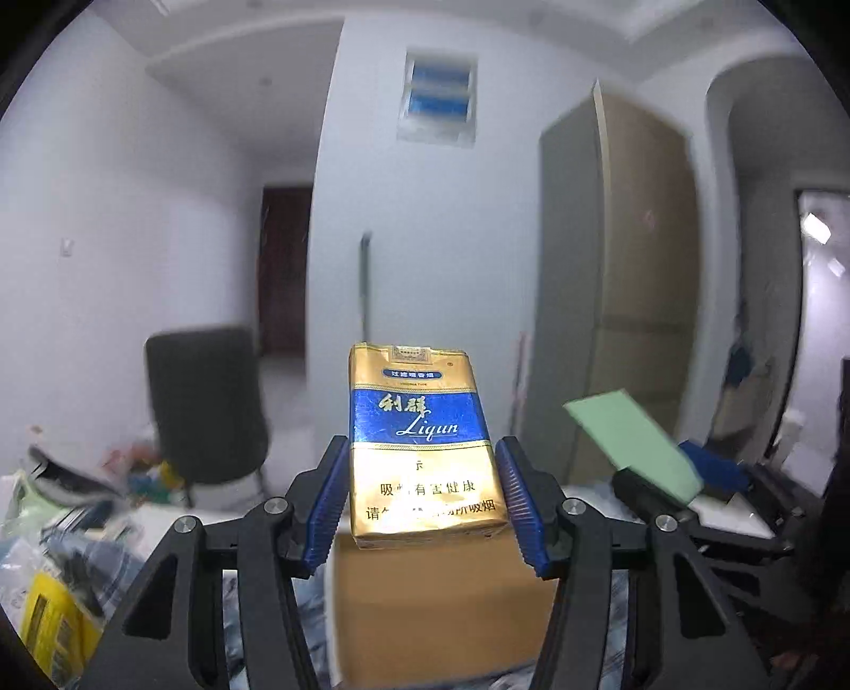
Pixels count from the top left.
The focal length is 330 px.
### Tell me if the soft pack is wider than 7 cm.
No

### The soft pack — depth? Use a full sentence.
From where the picture was taken, the soft pack is about 11.7 cm away.

